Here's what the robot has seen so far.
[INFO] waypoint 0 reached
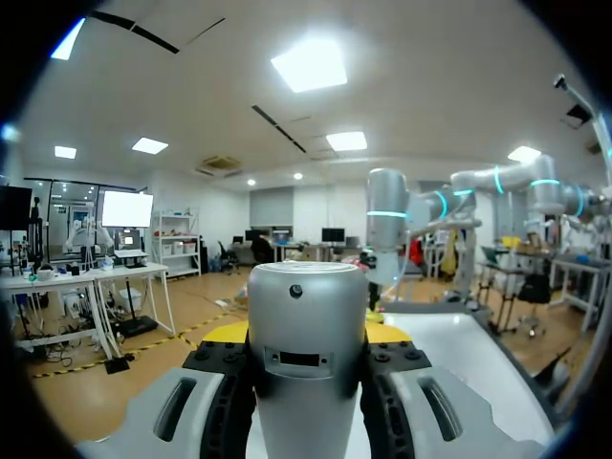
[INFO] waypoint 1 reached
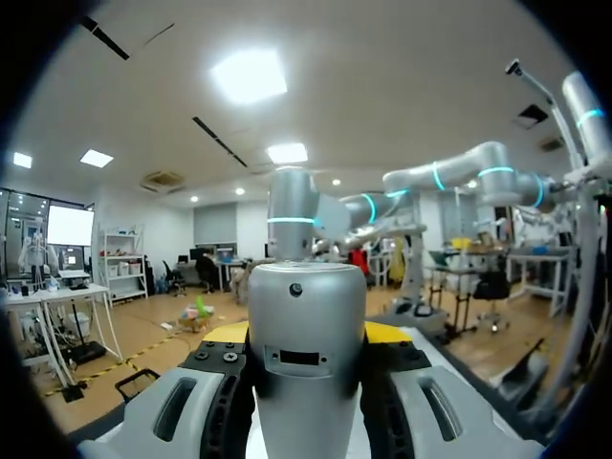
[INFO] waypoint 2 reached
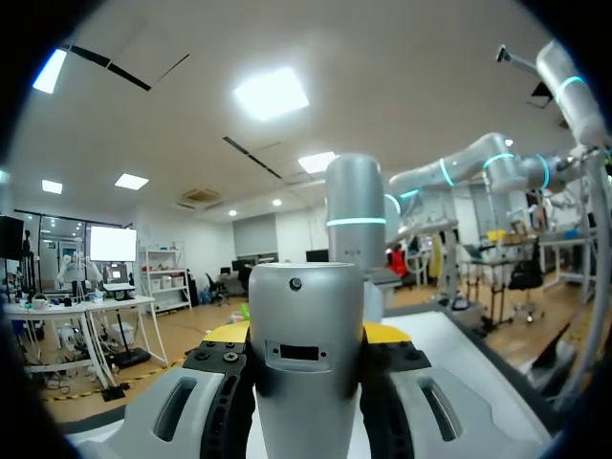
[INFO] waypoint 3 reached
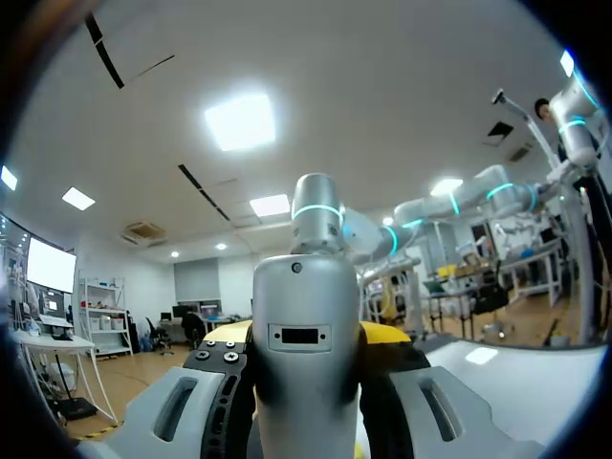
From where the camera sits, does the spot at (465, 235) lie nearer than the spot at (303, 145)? no
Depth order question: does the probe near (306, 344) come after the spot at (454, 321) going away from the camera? no
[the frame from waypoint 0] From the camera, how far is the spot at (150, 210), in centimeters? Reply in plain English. As far as I can tell, the spot at (150, 210) is 166 cm from the camera.
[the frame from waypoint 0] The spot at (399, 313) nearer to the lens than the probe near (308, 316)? no
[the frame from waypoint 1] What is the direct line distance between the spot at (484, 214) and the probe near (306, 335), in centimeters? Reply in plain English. In the real scene, the spot at (484, 214) and the probe near (306, 335) are separated by 576 cm, point to point.
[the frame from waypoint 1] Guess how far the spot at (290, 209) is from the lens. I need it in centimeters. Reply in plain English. The spot at (290, 209) sits 39 cm from the camera.
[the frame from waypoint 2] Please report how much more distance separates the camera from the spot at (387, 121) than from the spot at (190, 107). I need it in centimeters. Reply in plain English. The range offset of the spot at (387, 121) beyond the spot at (190, 107) is 70 cm.
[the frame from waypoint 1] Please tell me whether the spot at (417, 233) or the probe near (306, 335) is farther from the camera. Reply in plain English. Of the spot at (417, 233) and the probe near (306, 335), the more distant from the viewpoint is the spot at (417, 233).
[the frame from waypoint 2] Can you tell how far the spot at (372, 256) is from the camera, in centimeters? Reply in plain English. The spot at (372, 256) has a depth from the camera of 30 cm.
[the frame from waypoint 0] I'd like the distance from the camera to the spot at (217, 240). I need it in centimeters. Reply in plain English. As far as I can tell, the spot at (217, 240) is 511 cm from the camera.
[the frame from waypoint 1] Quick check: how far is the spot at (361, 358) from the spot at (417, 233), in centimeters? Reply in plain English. The Euclidean distance from the spot at (361, 358) to the spot at (417, 233) measures 211 cm.
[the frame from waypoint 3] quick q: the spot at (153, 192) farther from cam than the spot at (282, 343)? yes
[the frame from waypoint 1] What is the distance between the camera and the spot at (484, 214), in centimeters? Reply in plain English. The camera sees the spot at (484, 214) at a depth of 373 cm.
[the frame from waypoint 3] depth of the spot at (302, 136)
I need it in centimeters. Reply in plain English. The spot at (302, 136) sits 205 cm from the camera.
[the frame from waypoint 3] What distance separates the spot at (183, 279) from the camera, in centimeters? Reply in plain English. The camera's distance to the spot at (183, 279) comes out to 458 cm.
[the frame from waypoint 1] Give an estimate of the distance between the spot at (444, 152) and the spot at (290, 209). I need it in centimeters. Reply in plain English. Taking depth into account, the spot at (444, 152) and the spot at (290, 209) are 390 cm apart.
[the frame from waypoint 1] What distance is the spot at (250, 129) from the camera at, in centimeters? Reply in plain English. The depth of the spot at (250, 129) is 238 cm.
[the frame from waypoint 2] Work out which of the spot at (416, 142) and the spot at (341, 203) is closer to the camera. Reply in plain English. Comparing the spot at (416, 142) and the spot at (341, 203), the smaller distance from the camera belongs to the spot at (341, 203).
